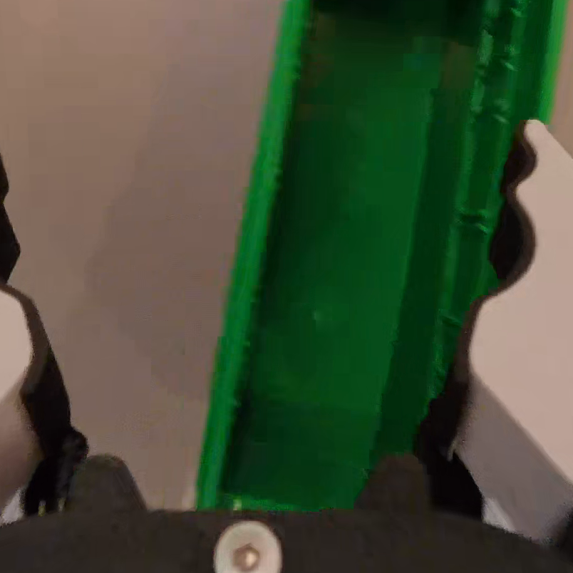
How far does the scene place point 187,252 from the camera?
35.8cm

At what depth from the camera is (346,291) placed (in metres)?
0.335

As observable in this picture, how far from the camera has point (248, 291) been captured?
0.217 metres

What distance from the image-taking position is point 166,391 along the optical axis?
0.368 meters

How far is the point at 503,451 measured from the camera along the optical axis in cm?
7.4

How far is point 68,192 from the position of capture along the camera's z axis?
0.345 meters

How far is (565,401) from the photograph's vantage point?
0.074m

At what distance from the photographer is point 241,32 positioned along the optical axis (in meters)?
0.342
